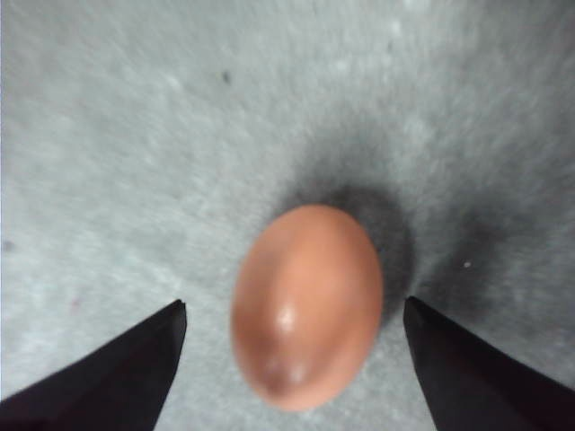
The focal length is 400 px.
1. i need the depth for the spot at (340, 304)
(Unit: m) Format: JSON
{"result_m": 0.103}
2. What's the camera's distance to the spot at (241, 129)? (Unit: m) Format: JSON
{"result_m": 0.147}
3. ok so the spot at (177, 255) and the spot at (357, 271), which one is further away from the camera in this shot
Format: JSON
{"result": "spot at (177, 255)"}
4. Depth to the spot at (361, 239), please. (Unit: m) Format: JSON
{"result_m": 0.113}
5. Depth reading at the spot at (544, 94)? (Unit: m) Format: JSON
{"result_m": 0.120}
